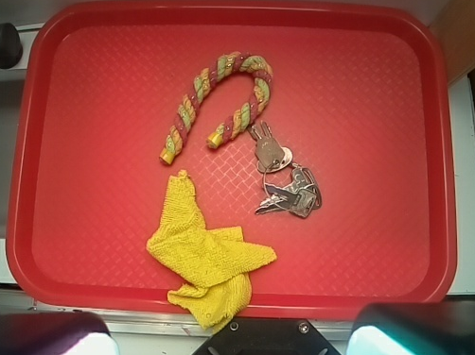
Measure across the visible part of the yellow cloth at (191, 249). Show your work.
True span ≈ 11.1 cm
Opposite edges: (160, 221), (249, 301)
Span in pixels = √((249 − 160)² + (301 − 221)²) = 120 px
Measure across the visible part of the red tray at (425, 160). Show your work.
True span ≈ 43.3 cm
Opposite edges: (17, 148), (453, 166)
Span in pixels = √((453 − 17)² + (166 − 148)²) = 436 px
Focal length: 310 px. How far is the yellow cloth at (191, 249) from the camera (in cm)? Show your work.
Depth = focal length × true span ÷ span in pixels = 310 × 11.1 ÷ 120 = 28.7 cm
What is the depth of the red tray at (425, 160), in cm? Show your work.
Depth = focal length × true span ÷ span in pixels = 310 × 43.3 ÷ 436 = 30.8 cm
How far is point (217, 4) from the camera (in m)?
0.31
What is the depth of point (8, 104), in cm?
33.6
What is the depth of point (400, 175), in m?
0.31
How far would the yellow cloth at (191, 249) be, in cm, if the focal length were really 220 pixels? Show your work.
Depth = focal length × true span ÷ span in pixels = 220 × 11.1 ÷ 120 = 20.4 cm
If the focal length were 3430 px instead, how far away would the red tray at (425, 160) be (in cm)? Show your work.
Depth = focal length × true span ÷ span in pixels = 3430 × 43.3 ÷ 436 = 340.6 cm
